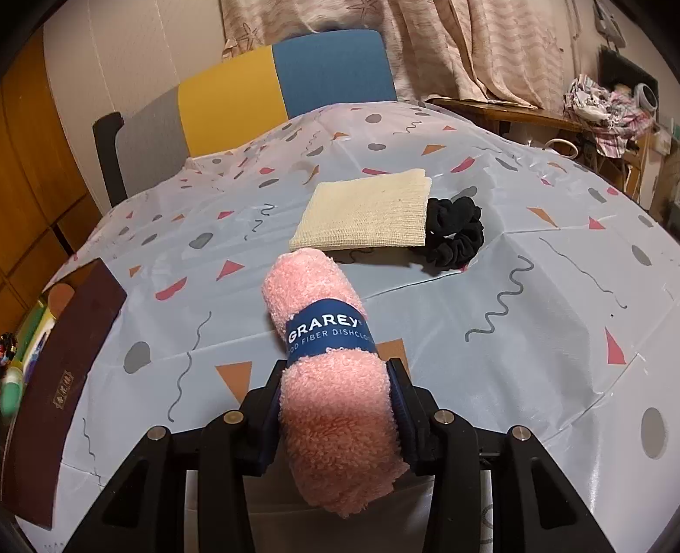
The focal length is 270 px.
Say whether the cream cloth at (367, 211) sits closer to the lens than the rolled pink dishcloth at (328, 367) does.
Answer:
no
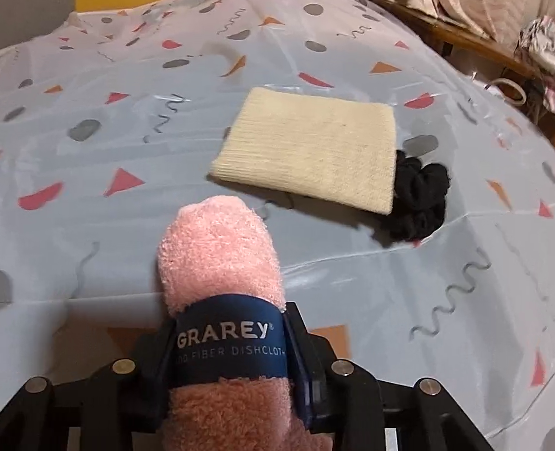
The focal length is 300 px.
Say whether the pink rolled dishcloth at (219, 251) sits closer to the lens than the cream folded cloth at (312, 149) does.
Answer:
yes
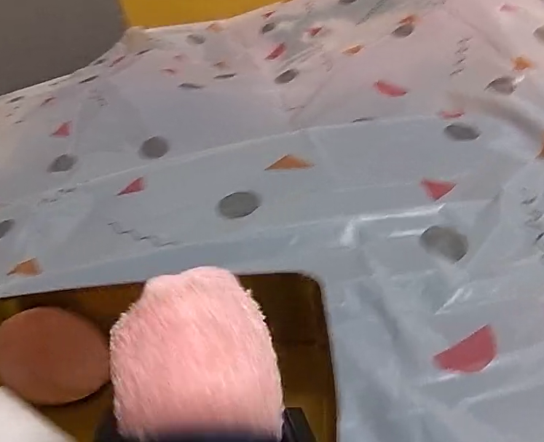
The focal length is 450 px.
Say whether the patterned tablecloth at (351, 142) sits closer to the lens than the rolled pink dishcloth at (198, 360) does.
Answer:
no
